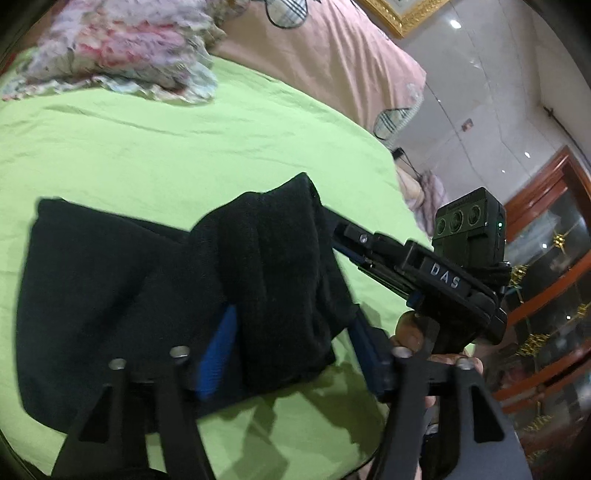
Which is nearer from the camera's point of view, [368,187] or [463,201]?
[463,201]

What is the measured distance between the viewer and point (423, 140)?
100.6 centimetres

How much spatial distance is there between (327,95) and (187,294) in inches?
23.74

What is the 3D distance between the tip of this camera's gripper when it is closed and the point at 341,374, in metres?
0.13

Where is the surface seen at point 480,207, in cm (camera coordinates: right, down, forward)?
(14.4, -3.1, 12.7)

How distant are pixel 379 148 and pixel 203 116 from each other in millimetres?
561

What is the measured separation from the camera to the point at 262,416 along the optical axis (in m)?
0.14

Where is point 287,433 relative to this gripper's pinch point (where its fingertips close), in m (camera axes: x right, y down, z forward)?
(-0.003, 0.120, 0.013)

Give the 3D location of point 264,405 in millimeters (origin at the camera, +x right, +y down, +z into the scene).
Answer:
(-21, 126, 150)

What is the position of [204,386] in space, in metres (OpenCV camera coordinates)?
(-0.029, 0.046, 0.062)

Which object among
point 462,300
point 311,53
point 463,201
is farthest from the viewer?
point 311,53

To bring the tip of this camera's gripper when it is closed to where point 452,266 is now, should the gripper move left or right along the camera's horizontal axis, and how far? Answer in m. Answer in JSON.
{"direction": "right", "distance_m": 0.088}

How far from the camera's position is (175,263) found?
135 millimetres

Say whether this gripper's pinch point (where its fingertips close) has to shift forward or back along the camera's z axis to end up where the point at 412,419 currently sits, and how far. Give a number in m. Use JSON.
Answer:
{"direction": "back", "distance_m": 0.087}

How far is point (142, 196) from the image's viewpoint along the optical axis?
0.645 ft

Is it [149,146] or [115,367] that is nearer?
[115,367]

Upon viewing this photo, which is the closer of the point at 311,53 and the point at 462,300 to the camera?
the point at 462,300

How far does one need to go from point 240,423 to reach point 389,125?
85.2cm

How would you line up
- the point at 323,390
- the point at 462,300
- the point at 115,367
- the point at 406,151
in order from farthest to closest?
the point at 406,151, the point at 323,390, the point at 462,300, the point at 115,367

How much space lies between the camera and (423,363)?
0.06 metres

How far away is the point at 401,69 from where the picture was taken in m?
0.50

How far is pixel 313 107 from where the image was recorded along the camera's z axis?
49.0 cm

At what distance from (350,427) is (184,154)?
365 mm

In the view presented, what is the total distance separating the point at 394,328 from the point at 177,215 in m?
0.31

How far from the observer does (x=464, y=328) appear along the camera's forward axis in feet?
0.37

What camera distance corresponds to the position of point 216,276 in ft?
0.44

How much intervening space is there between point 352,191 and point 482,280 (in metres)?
0.34
